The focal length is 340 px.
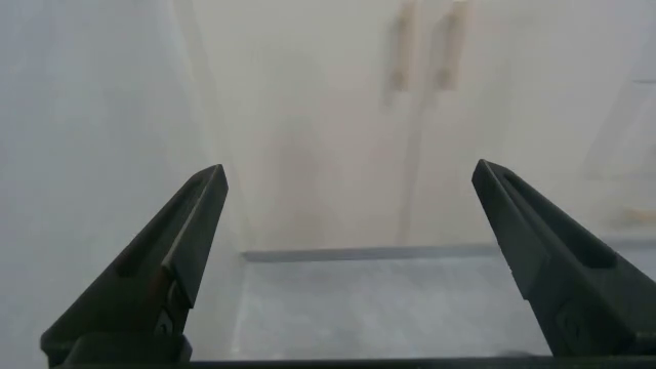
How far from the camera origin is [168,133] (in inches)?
21.78

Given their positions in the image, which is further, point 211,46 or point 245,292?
point 245,292

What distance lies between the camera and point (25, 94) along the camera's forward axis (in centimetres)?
31.6

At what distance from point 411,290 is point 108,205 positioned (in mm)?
773

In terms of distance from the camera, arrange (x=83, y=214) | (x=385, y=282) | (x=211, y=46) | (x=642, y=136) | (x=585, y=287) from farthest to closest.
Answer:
(x=385, y=282)
(x=642, y=136)
(x=211, y=46)
(x=83, y=214)
(x=585, y=287)

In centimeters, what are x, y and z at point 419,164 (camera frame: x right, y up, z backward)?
(21.1, 5.8, -73.9)

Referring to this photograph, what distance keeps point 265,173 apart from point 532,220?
690mm

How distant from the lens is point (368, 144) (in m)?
0.705

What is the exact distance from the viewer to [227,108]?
649mm

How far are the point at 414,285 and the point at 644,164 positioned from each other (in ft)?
2.023

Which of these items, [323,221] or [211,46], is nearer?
[211,46]

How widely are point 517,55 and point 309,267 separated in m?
0.742

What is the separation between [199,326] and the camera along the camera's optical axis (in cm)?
64.7

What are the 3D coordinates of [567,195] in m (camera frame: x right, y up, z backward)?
(0.596, -0.012, -0.802)

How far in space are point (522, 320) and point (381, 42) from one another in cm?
76.5

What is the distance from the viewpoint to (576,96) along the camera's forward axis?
0.642 metres

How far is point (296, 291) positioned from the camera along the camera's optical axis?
936mm

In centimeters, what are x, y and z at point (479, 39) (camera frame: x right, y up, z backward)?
(27.1, 26.6, -57.6)

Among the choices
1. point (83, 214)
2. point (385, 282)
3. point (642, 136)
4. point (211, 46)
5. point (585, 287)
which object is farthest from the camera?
point (385, 282)

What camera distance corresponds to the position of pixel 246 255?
0.932 metres

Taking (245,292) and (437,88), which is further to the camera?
(245,292)

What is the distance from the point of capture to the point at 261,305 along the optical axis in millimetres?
902

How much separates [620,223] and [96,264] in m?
1.169
